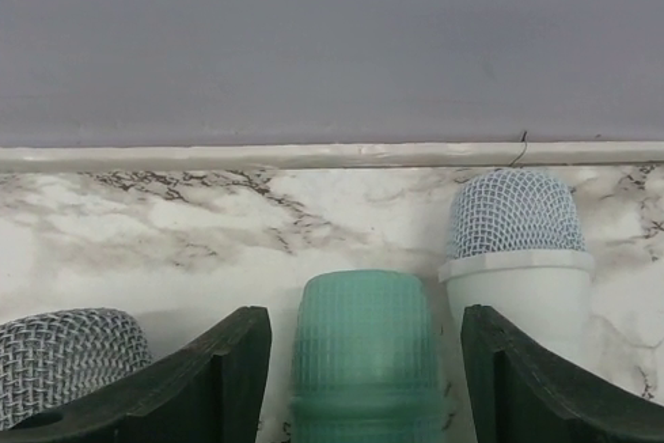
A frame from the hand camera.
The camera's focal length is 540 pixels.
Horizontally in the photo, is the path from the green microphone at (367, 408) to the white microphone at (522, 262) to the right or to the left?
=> right
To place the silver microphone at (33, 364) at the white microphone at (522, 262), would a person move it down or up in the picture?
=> up
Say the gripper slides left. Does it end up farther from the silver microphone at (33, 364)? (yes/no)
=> No.
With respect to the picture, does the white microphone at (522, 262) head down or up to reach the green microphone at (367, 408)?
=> down
